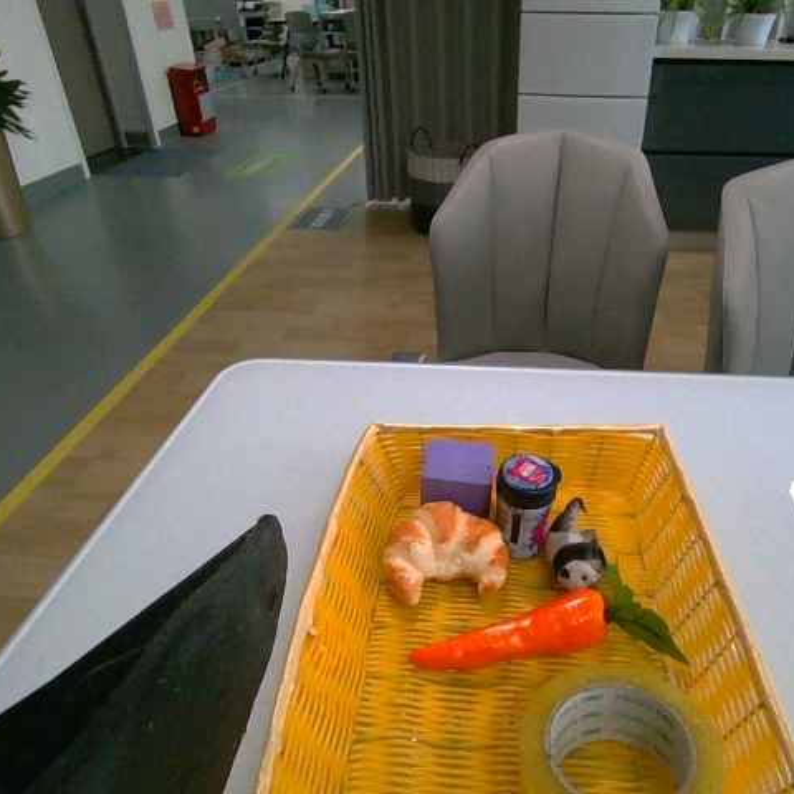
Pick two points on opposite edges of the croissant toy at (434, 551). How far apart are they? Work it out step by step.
Physical size ≈ 9.5 cm
Opposite edges: (382, 559), (503, 542)
Size in pixels = √((503 - 382)² + (559 - 542)²) = 122 px
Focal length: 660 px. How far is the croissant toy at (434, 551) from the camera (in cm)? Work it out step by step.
Depth = focal length · physical size / size in pixels = 660 · 9.5 / 122 = 51.4 cm
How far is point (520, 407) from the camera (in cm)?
78.3
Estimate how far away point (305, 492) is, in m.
0.641
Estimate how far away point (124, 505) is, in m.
0.627
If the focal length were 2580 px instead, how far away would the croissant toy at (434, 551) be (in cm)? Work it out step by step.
Depth = focal length · physical size / size in pixels = 2580 · 9.5 / 122 = 200.9 cm
